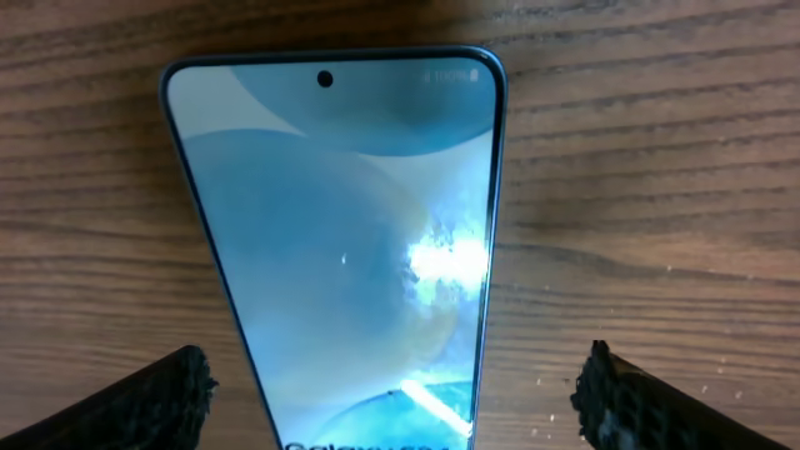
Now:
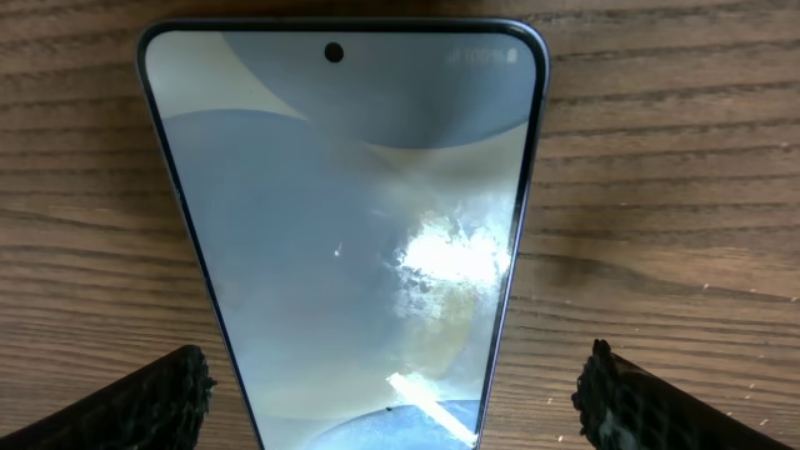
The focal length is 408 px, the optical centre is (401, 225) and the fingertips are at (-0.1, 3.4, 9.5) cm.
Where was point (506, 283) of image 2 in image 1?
[486, 276]
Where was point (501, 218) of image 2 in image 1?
[477, 213]
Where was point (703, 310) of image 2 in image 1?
[669, 291]
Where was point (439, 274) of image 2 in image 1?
[428, 269]
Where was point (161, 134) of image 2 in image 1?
[182, 153]
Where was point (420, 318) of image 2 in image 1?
[413, 307]
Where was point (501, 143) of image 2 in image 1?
[472, 148]
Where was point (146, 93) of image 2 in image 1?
[168, 119]
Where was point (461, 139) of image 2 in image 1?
[438, 146]
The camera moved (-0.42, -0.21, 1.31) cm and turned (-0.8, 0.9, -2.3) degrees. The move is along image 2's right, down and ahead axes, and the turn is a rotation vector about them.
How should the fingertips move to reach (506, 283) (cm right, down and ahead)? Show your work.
Match in image 1: (486, 276)
Lens distortion: small
With the camera's turn undone = (486, 276) rotated by (0.8, -0.9, 2.3) degrees = (477, 273)
Shift in x = 477 - 506 = -29 px
Pixels from centre = 477 - 401 = 76 px
Depth = (focal length * move right - pixels from centre * move ahead) / shift = (408 * (-0.42) - 76 * 1.31) / (-29) = (-171.36 - 99.56) / (-29) = -270.92 / (-29) = 9.3 cm
Right of the camera = (x - centre x) * depth / focal length = (506 - 401) * 9.3 / 408 = 2.4 cm
Down from the camera = (y - centre y) * depth / focal length = (283 - 225) * 9.3 / 408 = 1.3 cm
From the fingertips = (right, down, depth) - fingertips = (2.4, 1.3, 9.3) - (-0.1, 3.4, 9.5) = (2.5, -2.1, -0.2) cm
Between the fingers? no
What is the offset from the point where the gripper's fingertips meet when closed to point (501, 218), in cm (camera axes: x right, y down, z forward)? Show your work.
Match in image 1: (477, 213)
Lens distortion: small
With the camera's turn undone = (477, 213) rotated by (0.8, -0.9, 2.3) degrees = (471, 210)
Shift in x = 471 - 501 = -30 px
Pixels from centre = 471 - 401 = 70 px
Depth = (focal length * move right - pixels from centre * move ahead) / shift = (408 * (-0.42) - 70 * 1.31) / (-30) = (-171.36 - 91.7) / (-30) = -263.06 / (-30) = 8.8 cm
Right of the camera = (x - centre x) * depth / focal length = (501 - 401) * 8.8 / 408 = 2.2 cm
Down from the camera = (y - centre y) * depth / focal length = (218 - 225) * 8.8 / 408 = -0.2 cm
From the fingertips = (right, down, depth) - fingertips = (2.2, -0.2, 8.8) - (-0.1, 3.4, 9.5) = (2.3, -3.6, -0.7) cm
Between the fingers? no
